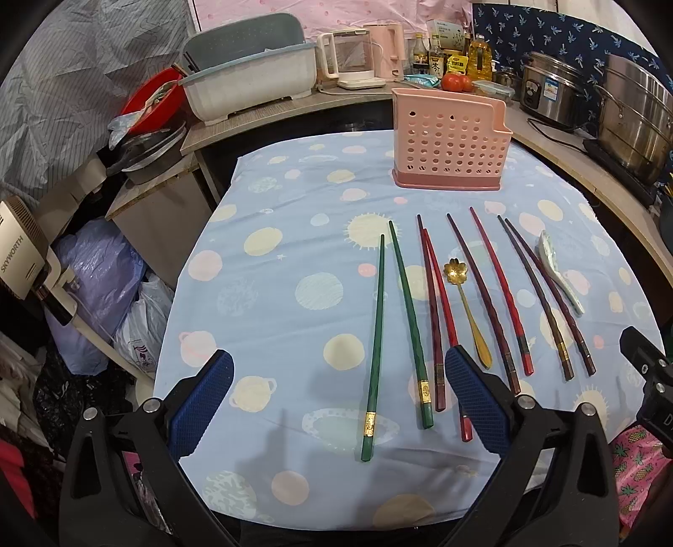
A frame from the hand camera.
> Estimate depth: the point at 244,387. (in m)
about 0.21 m
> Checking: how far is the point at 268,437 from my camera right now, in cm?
about 18 cm
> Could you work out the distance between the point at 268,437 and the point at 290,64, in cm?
about 82 cm
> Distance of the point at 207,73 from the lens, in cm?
about 47 cm
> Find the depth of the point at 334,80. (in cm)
about 70 cm
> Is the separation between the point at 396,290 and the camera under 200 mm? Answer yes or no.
no
